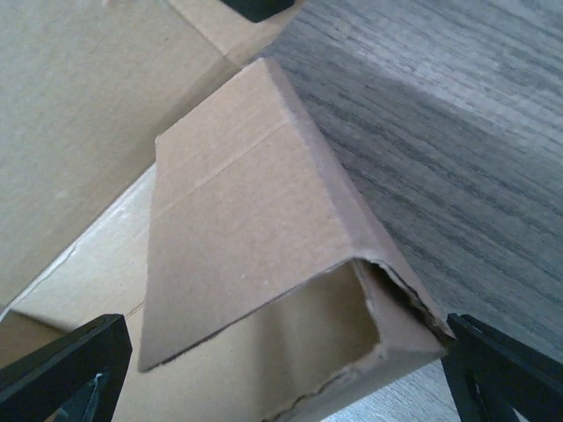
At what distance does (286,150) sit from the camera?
0.084 metres

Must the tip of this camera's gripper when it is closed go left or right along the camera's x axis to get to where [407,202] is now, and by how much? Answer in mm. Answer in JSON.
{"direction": "right", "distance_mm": 60}

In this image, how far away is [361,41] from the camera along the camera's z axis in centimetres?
17.5

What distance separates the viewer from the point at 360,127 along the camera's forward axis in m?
0.173

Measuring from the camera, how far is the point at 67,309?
0.653ft

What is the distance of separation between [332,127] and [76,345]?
5.65 inches

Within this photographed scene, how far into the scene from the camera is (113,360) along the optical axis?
0.309 ft

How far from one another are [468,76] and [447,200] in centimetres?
6.0

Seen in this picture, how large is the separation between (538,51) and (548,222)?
0.079 meters

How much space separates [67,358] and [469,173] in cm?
16.8

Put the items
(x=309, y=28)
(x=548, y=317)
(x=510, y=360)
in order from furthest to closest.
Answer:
(x=309, y=28), (x=548, y=317), (x=510, y=360)

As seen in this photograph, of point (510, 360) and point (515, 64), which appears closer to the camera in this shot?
point (510, 360)

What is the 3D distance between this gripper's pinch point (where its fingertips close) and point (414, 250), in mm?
95

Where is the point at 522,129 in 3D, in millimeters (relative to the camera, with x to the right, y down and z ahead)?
(111, -37, 156)

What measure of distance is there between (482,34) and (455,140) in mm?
52

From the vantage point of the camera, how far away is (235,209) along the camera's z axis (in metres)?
0.084

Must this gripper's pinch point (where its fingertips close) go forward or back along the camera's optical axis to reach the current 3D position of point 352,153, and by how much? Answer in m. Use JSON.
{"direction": "forward", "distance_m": 0.078}

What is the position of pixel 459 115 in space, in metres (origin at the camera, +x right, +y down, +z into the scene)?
(0.086, -0.046, 0.162)

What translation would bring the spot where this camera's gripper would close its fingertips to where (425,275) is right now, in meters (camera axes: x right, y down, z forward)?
(0.067, -0.004, 0.067)

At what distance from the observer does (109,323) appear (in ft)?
0.300

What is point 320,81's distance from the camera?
17.9cm

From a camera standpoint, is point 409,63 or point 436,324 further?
point 409,63

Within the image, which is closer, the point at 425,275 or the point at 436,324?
the point at 436,324

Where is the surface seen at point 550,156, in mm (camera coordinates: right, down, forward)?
(122, -25, 153)

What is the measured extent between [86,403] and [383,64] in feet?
0.590

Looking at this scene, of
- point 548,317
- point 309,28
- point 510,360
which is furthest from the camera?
point 309,28

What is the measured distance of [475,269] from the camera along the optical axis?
157 millimetres
